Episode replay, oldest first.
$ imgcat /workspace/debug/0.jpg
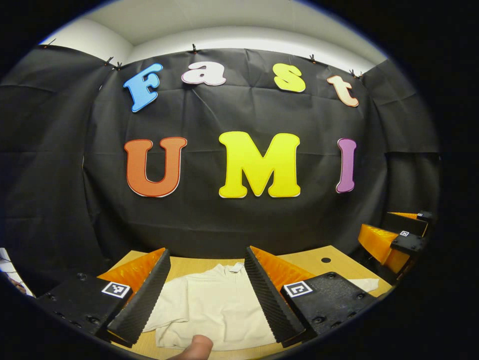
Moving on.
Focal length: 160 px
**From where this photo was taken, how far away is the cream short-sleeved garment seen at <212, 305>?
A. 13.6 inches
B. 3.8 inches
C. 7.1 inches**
A

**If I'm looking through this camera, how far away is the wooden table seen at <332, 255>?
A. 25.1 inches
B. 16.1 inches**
A

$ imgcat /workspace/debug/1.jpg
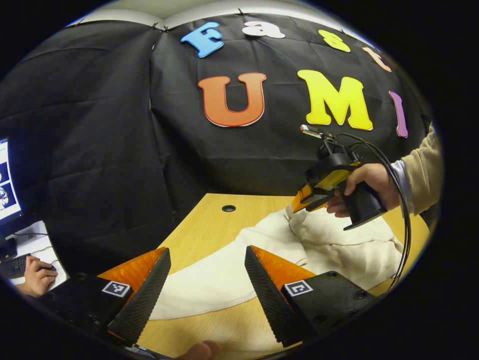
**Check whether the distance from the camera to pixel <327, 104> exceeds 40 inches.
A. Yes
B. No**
B

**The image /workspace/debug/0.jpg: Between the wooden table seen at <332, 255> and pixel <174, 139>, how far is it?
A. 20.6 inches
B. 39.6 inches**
B

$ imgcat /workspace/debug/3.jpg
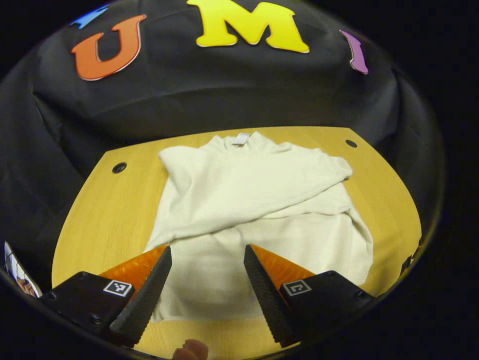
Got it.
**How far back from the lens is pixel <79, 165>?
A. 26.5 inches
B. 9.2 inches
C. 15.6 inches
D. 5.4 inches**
C

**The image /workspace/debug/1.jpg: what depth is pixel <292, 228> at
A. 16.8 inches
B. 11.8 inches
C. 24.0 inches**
A

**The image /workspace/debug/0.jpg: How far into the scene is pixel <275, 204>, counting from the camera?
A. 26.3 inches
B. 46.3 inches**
A

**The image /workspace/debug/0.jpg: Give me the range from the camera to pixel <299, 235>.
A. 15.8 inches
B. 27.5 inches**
B

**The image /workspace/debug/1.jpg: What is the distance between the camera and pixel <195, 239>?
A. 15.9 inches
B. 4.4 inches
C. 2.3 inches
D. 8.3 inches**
A

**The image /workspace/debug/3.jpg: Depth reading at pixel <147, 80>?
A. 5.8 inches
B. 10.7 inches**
B

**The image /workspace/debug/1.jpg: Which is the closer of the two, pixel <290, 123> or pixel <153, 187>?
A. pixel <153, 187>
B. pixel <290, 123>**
B

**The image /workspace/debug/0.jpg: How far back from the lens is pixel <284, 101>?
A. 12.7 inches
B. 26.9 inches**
B

